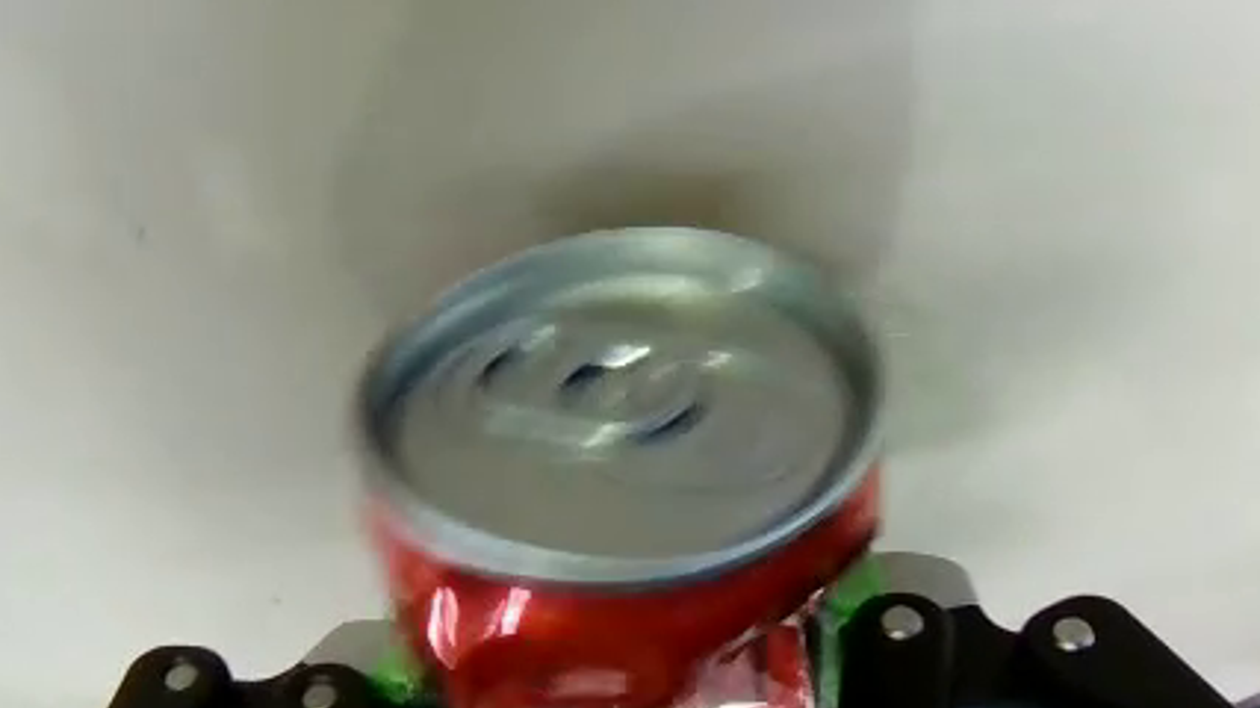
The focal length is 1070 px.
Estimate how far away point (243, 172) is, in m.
0.12
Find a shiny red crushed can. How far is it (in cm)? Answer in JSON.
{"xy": [621, 429], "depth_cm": 10.4}
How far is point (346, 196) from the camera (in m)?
0.12
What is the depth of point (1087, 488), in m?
0.17
